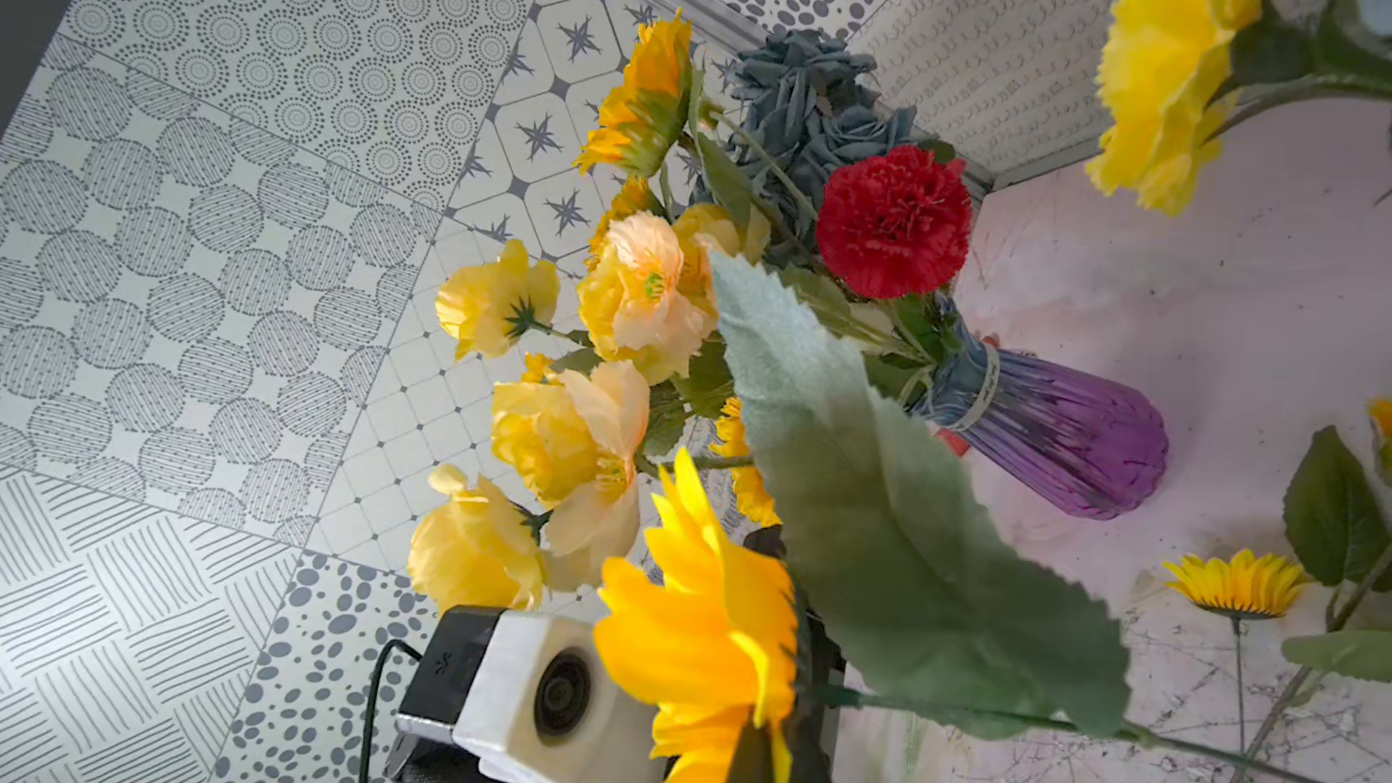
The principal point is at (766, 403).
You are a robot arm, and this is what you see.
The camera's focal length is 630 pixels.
Tell me the x, y and z of the red rose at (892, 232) as seen from the camera, in m, with x right, y down, z forward.

(0.056, -0.066, 0.284)

Find the leaf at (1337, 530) in the camera frame (x right, y down, z forward) and report its coordinates in m.

(0.310, 0.071, 0.343)

